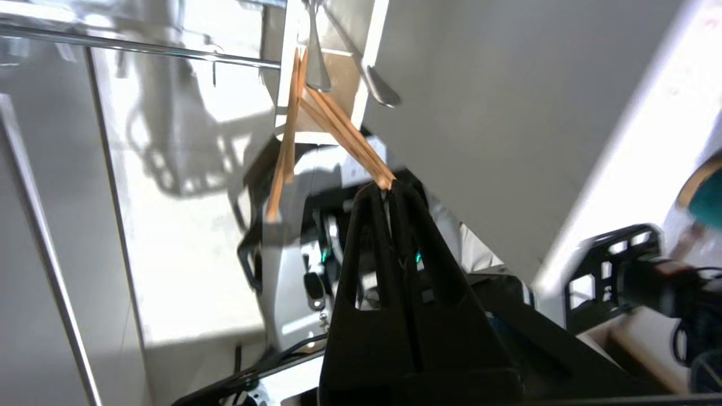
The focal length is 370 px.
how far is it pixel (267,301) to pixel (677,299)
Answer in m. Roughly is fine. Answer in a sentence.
From pixel (267,301) to pixel (677,299) it is 0.79 m.

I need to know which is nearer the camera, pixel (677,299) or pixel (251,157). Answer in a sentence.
Depth-wise, of pixel (677,299) and pixel (251,157), the nearer is pixel (677,299).

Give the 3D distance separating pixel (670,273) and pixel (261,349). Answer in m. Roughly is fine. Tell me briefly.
Straight-line distance, pixel (670,273) to pixel (261,349): 1.19 m.

